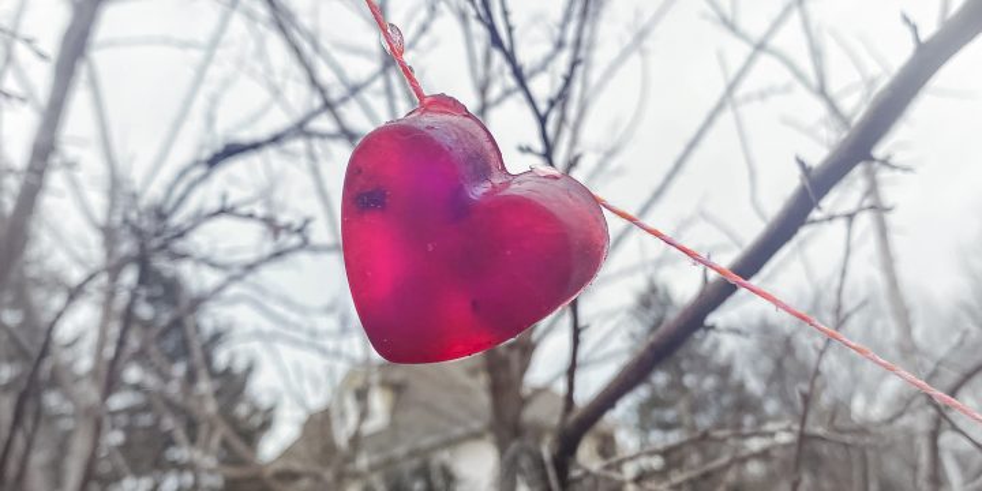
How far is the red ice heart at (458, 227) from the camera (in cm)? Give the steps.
Opposite edges: (439, 93), (439, 362)
True size ~ 5.8 cm
Size in the image = 362 - 93 = 269 px
Focal length ~ 940 px
Depth = focal length * true size / size in the image = 940 * 5.8 / 269 = 20.3 cm
